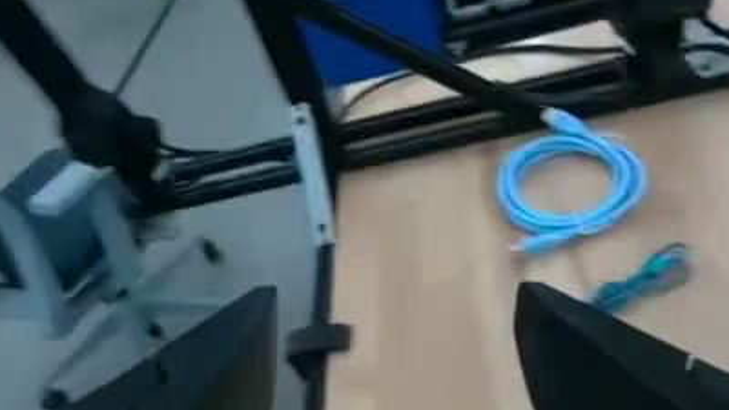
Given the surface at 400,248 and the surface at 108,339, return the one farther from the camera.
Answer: the surface at 108,339
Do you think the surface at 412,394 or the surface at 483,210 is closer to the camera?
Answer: the surface at 412,394
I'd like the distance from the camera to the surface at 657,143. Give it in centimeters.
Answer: 59.4 cm
